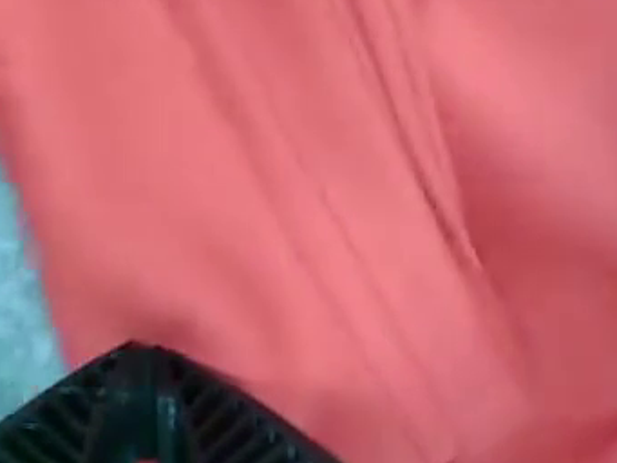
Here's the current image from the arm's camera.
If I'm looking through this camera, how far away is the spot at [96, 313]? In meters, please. about 0.131 m
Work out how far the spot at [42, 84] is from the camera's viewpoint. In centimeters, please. about 11.8 cm
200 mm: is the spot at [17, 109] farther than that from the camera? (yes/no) no
